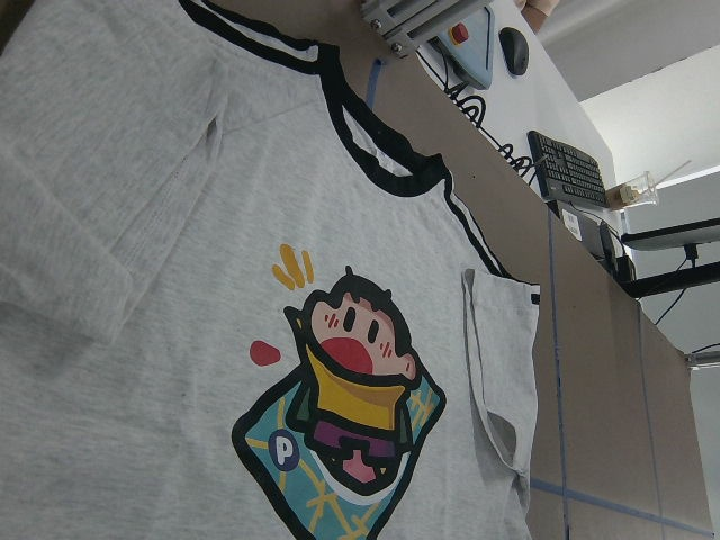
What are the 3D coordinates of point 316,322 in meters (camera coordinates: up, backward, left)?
(-0.035, -0.369, 0.031)

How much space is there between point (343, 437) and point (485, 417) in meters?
0.188

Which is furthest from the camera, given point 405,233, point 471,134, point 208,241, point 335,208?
point 471,134

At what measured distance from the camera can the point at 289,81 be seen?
402 mm

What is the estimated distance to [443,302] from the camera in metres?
0.503

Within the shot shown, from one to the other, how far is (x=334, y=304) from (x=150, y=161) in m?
0.160

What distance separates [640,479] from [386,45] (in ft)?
2.558

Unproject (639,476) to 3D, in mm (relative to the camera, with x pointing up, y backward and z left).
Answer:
(-330, -846, -453)

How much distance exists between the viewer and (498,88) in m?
1.047

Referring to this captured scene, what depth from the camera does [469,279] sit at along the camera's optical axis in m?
0.544

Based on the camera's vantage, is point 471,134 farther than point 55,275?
Yes

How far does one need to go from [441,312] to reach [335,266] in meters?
0.144

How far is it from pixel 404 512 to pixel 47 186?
32.0 cm

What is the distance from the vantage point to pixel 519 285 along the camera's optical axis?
0.585 meters

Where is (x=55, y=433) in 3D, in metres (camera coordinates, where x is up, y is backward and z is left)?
(-0.071, -0.231, 0.135)

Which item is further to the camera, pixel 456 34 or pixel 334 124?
pixel 456 34

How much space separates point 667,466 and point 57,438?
108.6 centimetres

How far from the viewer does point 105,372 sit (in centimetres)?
25.4

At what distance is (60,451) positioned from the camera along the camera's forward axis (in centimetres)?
23.1

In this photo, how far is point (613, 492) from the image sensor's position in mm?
742

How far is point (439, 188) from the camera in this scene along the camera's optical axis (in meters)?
0.536

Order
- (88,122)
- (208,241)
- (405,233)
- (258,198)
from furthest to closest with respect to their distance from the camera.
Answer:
(405,233), (258,198), (208,241), (88,122)

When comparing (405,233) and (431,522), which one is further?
(405,233)
